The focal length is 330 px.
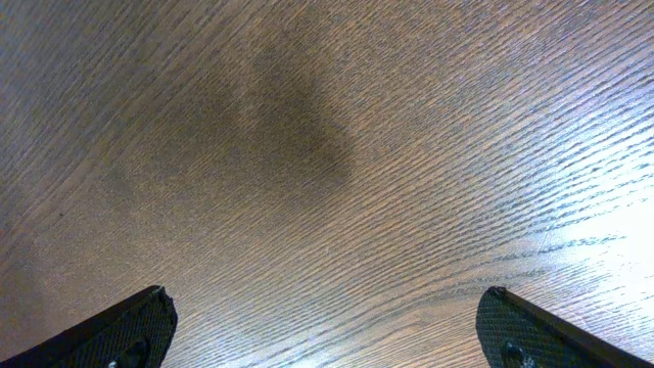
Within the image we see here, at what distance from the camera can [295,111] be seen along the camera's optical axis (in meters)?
0.156

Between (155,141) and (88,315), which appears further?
(88,315)

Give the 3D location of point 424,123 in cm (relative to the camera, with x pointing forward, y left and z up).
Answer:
(14.5, -4.4, 2.6)

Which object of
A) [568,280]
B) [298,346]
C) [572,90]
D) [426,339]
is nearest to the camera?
[572,90]

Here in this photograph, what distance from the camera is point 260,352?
207 mm

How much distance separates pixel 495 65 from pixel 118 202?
0.691 ft

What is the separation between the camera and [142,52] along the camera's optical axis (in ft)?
0.537

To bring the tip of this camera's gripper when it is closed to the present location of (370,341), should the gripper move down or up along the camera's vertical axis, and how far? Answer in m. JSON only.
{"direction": "down", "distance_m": 0.055}

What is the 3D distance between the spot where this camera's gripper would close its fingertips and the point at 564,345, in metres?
0.056

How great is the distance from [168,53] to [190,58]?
12 mm

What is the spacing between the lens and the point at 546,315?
72 mm

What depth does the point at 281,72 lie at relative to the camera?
15.1cm

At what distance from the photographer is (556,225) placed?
14.5 cm

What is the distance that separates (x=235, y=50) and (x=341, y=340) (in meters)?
0.165

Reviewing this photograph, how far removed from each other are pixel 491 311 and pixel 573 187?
0.086m

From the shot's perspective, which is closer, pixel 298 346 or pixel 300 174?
pixel 300 174

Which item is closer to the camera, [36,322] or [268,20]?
[268,20]

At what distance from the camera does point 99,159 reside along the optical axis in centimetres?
19.0

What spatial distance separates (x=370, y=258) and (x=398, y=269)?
0.015m

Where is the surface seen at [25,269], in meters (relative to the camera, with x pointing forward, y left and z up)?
(0.234, 0.213, -0.062)

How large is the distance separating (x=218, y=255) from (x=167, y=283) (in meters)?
0.046

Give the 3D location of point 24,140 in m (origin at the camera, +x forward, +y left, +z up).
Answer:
(0.199, 0.182, 0.026)

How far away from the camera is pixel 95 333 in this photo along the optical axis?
6.6 centimetres

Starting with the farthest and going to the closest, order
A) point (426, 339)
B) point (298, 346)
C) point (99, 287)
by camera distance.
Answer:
point (99, 287)
point (298, 346)
point (426, 339)

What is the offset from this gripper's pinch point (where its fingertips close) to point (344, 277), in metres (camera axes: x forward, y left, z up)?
(0.082, -0.011, -0.016)

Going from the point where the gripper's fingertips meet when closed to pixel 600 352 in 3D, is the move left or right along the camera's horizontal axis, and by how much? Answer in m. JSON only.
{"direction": "right", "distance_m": 0.049}

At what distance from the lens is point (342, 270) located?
0.578 feet
